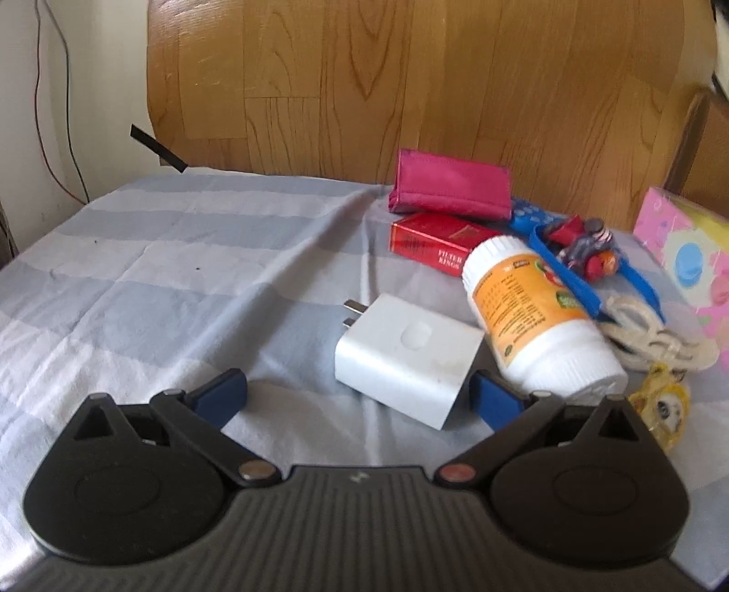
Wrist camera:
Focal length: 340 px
Question: Of the surface at (135, 368) and the surface at (418, 168), is the latter farther from the camera? (yes/no)
Answer: Yes.

Question: How far into the scene is the surface at (214, 465), counting from the camera? Answer in a sentence.
Answer: The surface at (214, 465) has a depth from the camera of 62 mm.

Question: How far away does the surface at (616, 131) sit from the point where this was shot? Answer in a sentence.
Answer: The image puts the surface at (616, 131) at a depth of 298 mm.

Question: Judging from the image, how far is the surface at (336, 23) from the surface at (214, 465)? Reply in plain English.
Answer: Straight-line distance, the surface at (336, 23) to the surface at (214, 465): 381 mm.

Question: Let me know the depth of the surface at (381, 127). Answer in a sentence.
Answer: The image puts the surface at (381, 127) at a depth of 346 mm.

Question: is the surface at (458, 190) closer than 600 mm to the camera
(yes/no)
Answer: Yes.

Question: Find the distance between the surface at (336, 23) and the camera. Answer in a sentence.
Answer: In camera coordinates, the surface at (336, 23) has a depth of 271 mm.

